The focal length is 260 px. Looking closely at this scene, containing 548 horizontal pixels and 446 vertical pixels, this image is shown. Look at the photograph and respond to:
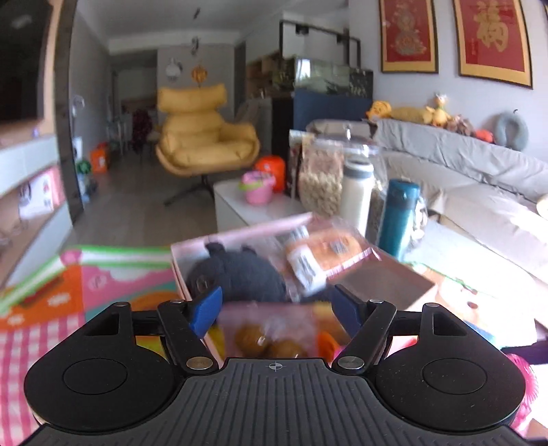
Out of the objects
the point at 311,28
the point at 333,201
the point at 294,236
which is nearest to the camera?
the point at 294,236

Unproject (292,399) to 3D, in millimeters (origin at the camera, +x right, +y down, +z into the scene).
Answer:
(4, 38, 47)

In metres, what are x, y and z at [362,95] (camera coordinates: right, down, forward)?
(0.898, -1.344, 2.274)

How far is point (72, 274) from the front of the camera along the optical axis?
0.297 metres

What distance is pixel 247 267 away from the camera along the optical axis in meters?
0.210

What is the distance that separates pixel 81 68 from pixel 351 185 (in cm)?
375.1

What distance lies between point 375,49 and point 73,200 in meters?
3.225

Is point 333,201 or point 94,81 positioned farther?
point 94,81

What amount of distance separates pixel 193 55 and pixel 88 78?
2403 millimetres

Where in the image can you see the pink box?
(383, 284)

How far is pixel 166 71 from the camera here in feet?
13.832

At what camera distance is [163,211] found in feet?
6.102

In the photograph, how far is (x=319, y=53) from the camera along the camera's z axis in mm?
2843

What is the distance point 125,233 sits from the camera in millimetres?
1542

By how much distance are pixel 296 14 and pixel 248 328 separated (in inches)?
166.28

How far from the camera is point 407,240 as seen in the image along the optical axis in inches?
17.93

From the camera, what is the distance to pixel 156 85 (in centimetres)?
453.2

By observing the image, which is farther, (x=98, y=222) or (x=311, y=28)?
(x=311, y=28)
